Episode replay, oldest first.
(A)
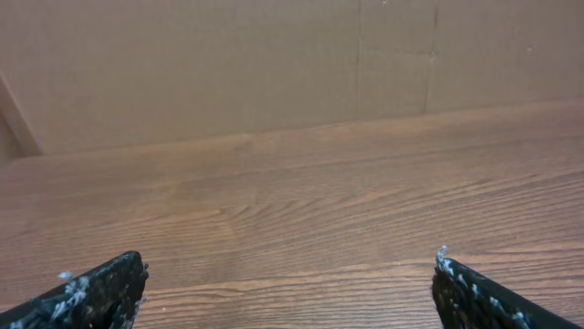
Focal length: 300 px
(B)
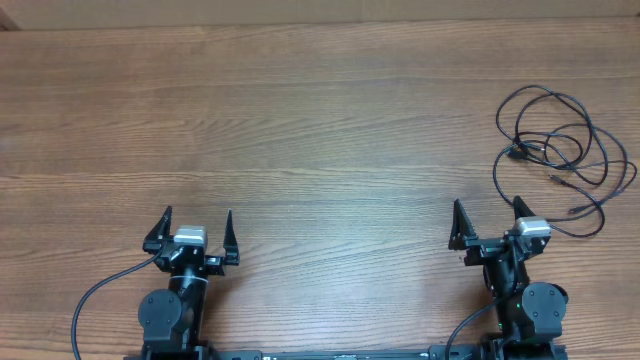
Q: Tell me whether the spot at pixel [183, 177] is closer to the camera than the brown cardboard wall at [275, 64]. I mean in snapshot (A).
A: yes
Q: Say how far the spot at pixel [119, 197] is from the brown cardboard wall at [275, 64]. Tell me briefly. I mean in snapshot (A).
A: Around 0.353m, point to point.
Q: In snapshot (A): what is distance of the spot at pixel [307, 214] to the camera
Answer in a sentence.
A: The camera is 0.378m from the spot at pixel [307, 214].
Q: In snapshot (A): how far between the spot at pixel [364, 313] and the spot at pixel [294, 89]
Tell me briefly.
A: Best guess: 0.440m.
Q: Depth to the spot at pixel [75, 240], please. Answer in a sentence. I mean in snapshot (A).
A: I'd estimate 0.374m.
